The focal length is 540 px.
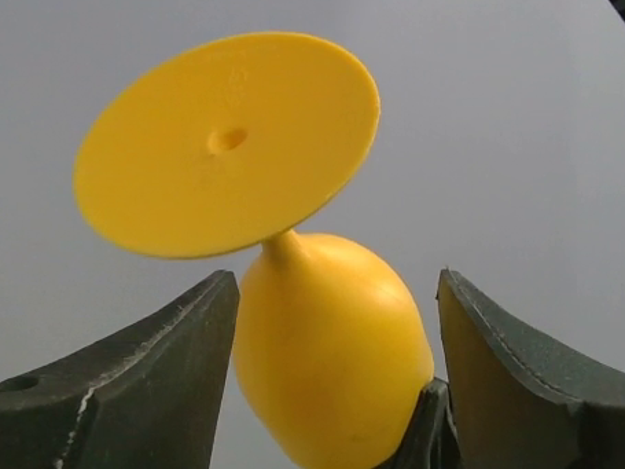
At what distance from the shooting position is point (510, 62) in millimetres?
606

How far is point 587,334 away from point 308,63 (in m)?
0.622

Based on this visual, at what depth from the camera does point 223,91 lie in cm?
13.9

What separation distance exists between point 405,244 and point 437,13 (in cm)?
27.3

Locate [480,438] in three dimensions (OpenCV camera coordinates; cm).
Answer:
(3.0, 3.7, 9.5)

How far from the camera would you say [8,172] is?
0.668 metres

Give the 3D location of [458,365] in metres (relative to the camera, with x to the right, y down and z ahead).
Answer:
(0.032, 0.028, 0.115)

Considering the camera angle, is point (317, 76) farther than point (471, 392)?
Yes

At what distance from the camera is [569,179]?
2.014 ft

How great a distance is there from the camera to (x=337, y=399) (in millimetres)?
198

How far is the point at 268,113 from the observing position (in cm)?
13.0

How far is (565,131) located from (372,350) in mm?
524

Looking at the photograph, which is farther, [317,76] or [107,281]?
[107,281]

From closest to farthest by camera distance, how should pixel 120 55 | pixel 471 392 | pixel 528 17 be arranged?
pixel 471 392 < pixel 528 17 < pixel 120 55

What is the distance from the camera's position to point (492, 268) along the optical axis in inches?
24.86

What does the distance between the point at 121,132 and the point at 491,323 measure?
0.101m

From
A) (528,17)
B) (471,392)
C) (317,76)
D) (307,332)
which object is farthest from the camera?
(528,17)

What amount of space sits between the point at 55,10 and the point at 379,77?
388mm

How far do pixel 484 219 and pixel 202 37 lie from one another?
0.394 meters

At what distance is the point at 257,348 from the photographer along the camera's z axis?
0.634 ft

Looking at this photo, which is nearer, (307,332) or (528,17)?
(307,332)

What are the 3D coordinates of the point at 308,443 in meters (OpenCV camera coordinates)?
(-0.001, 0.082, 0.214)

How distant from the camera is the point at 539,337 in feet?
0.310
